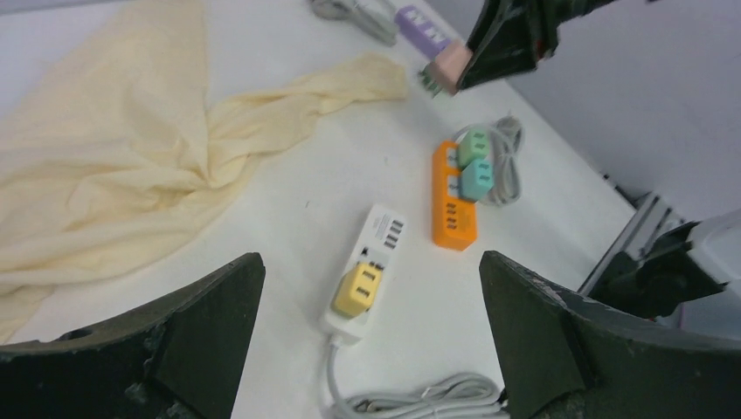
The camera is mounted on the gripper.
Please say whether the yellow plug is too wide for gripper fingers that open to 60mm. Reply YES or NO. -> NO
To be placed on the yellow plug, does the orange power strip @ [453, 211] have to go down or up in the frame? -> Down
